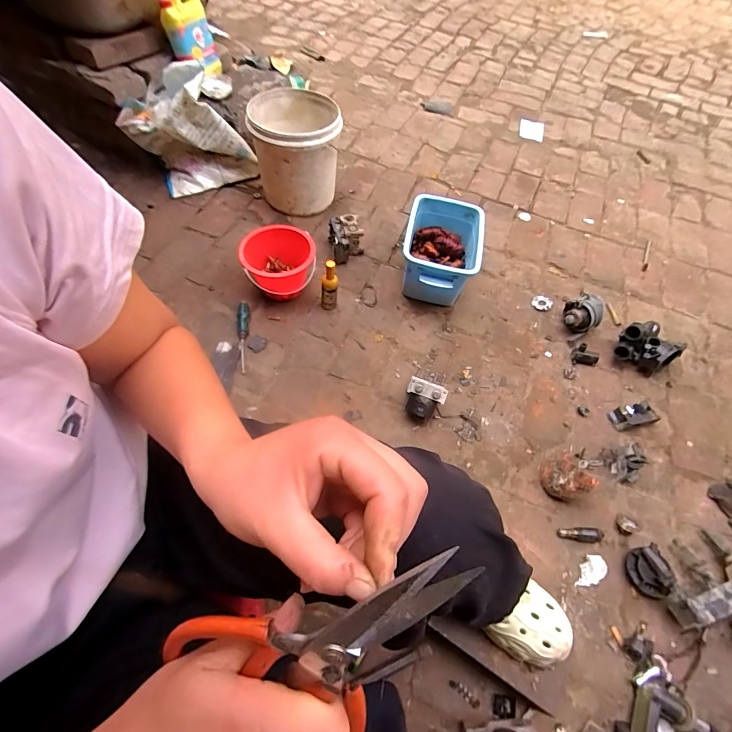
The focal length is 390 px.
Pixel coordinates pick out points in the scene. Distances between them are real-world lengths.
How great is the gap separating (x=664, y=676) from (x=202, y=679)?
0.82 m

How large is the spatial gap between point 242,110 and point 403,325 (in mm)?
865

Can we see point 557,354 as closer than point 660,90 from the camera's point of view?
Yes

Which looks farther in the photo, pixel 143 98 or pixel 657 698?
pixel 143 98

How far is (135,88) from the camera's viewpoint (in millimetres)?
1123

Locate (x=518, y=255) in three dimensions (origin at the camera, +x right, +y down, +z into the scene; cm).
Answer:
(47.5, -34.2, 121.6)

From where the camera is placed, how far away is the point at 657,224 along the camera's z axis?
4.258 feet

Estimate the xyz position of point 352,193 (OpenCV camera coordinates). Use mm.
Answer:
(-45, -594, 1345)

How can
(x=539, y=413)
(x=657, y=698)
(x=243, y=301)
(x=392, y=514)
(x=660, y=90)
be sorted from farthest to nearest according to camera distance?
(x=660, y=90), (x=243, y=301), (x=539, y=413), (x=657, y=698), (x=392, y=514)

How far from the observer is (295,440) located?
7.70 inches

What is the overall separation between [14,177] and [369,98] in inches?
75.75

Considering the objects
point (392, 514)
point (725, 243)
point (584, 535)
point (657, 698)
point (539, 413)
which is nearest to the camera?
point (392, 514)

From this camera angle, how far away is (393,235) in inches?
48.65

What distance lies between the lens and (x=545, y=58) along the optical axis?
1.97 m

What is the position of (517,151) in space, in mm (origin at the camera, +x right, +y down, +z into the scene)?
(600, -847, 1547)

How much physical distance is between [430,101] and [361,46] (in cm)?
58.3

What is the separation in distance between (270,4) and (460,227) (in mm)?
2052

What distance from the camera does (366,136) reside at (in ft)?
5.03

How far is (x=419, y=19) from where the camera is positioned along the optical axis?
216.8 centimetres

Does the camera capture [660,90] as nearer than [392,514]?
No

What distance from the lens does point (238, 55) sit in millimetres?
1662

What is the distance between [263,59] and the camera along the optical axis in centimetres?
176.0

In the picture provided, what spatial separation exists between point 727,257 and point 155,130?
1752mm
